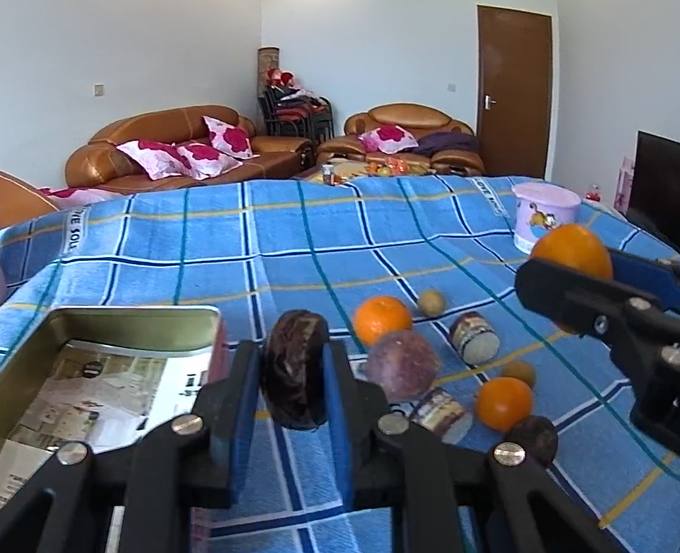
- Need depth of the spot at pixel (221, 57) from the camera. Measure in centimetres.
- That's 332.6 centimetres.
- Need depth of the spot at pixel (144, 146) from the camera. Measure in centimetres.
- That's 204.0 centimetres.
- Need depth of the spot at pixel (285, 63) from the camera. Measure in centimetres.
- That's 401.2 centimetres.
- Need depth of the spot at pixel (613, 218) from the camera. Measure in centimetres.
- That's 45.6 centimetres.
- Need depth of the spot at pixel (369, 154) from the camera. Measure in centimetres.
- That's 323.9 centimetres.
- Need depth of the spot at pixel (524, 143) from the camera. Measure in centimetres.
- That's 375.7 centimetres.
